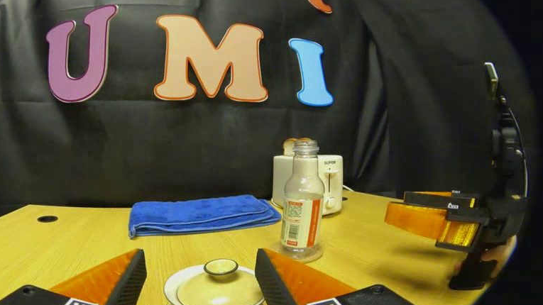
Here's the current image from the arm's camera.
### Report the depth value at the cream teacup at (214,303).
12 centimeters

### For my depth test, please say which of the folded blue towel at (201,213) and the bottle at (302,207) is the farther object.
the folded blue towel

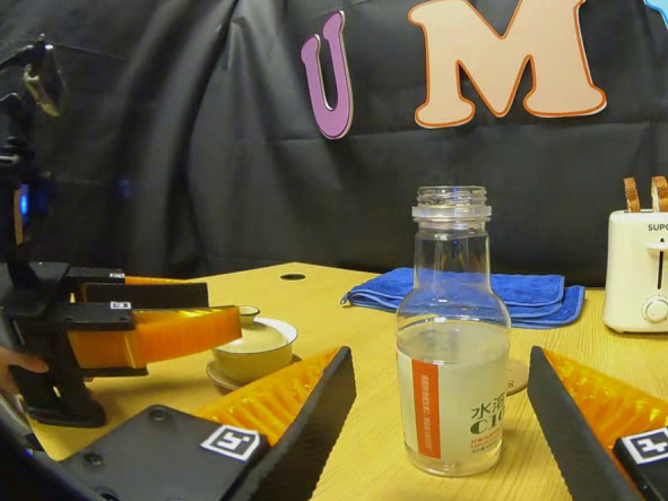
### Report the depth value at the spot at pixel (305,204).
92 centimeters

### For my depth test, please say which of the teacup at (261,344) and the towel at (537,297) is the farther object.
the towel

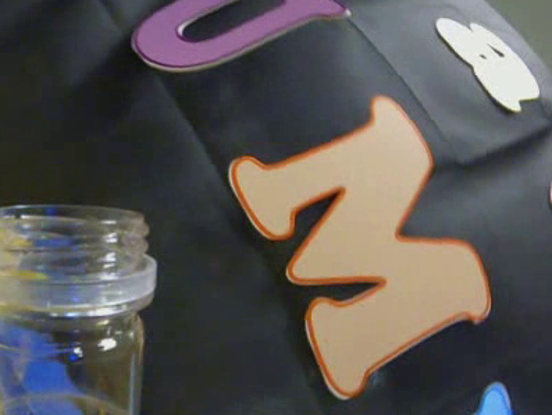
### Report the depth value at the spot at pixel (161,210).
57 centimeters

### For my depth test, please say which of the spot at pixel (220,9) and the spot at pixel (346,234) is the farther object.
the spot at pixel (220,9)

